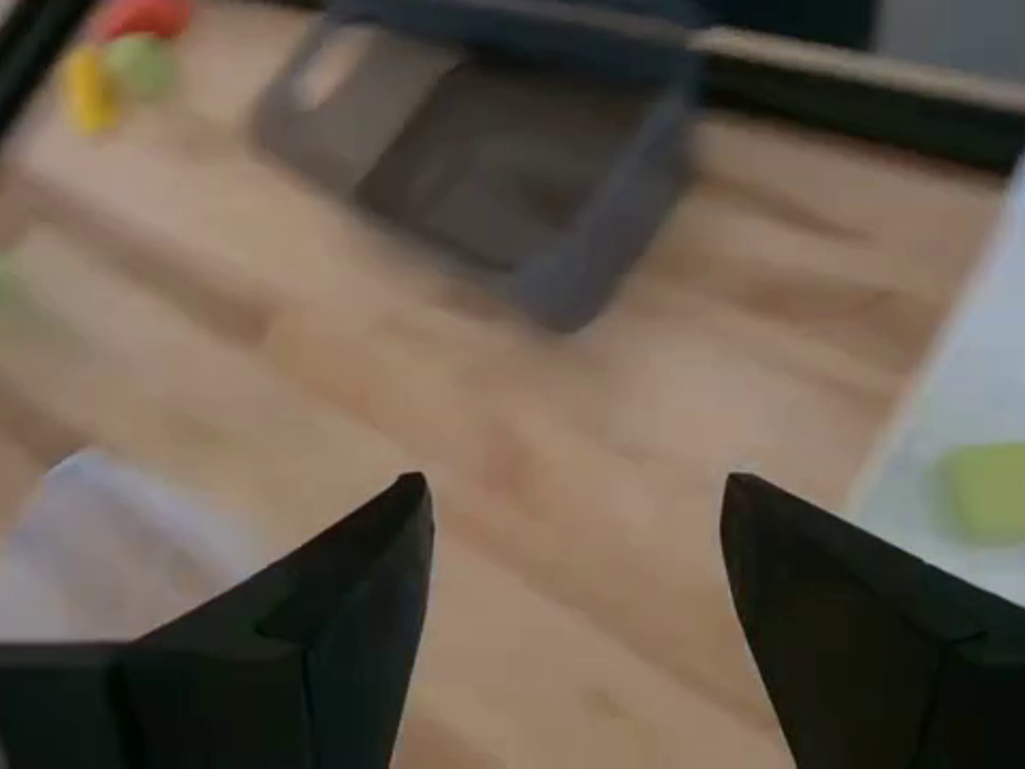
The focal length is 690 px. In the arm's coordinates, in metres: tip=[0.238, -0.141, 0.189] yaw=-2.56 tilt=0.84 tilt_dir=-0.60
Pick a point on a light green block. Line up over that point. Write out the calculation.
Light green block: at (1008, 490)
Where the gripper would land: (730, 613)
Gap right in the picture ≈ 0.098 m
Gap up in the picture ≈ 0.034 m
Picture right, in the arm's axes = (cos(yaw), sin(yaw)) = (cos(-2.56), sin(-2.56)) = (-0.836, -0.549)
Picture up, in the arm's axes = (-sin(yaw), cos(yaw)) = (0.549, -0.836)
Move = gap right * picture right + gap up * picture up = 0.098 * (-0.836, -0.549) + 0.034 * (0.549, -0.836) = (-0.063, -0.082) m
Target = tip + move = (0.238, -0.141) + (-0.063, -0.082) = (0.175, -0.223) m
Distance to move = sqrt((-0.063)^2 + (-0.082)^2) = 0.103 m
Lined up before the move (within 0.02 m)? 0.103 >= 0.02, so no
